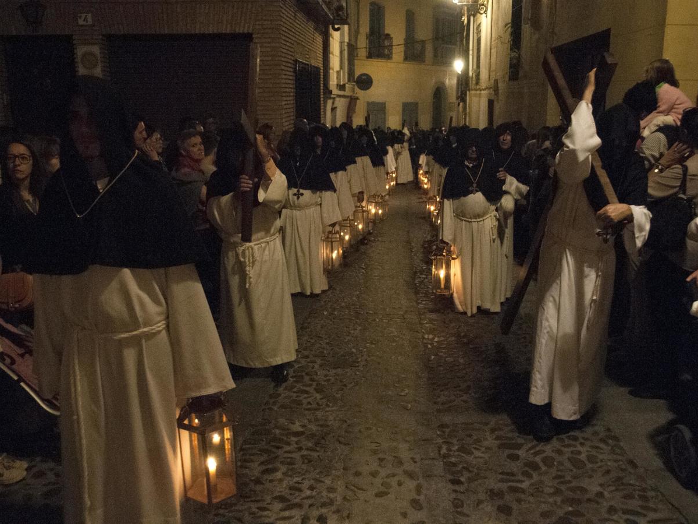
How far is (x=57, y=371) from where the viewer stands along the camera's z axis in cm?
303

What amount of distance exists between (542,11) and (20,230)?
12.9 m

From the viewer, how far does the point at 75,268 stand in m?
2.76

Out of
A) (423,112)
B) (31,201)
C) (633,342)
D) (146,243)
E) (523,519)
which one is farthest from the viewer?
(423,112)

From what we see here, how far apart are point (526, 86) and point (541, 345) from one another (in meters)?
12.5

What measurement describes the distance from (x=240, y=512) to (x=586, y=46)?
29.9ft

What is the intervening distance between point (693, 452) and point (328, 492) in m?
2.21

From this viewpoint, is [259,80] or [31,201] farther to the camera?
[259,80]

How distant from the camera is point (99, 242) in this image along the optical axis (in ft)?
9.08

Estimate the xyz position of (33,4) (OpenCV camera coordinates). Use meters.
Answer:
(-5.27, -4.29, 10.64)

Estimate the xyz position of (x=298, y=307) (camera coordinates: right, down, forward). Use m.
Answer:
(-0.62, 0.56, 7.77)

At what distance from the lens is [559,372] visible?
171 inches

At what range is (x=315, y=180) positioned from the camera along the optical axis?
778 cm

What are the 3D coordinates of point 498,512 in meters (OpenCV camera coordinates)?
(0.87, 1.46, 3.65)

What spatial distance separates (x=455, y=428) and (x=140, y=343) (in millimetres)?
2651

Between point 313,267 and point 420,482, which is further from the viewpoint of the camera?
point 313,267

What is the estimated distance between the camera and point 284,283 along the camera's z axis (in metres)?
5.49

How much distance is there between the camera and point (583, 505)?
12.1 feet

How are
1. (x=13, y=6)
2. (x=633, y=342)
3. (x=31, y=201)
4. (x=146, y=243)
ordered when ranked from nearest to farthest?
(x=146, y=243), (x=31, y=201), (x=633, y=342), (x=13, y=6)

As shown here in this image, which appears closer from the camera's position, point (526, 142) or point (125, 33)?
point (526, 142)

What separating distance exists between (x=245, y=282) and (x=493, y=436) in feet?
7.65

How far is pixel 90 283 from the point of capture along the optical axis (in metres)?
2.84

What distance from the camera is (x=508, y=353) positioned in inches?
240
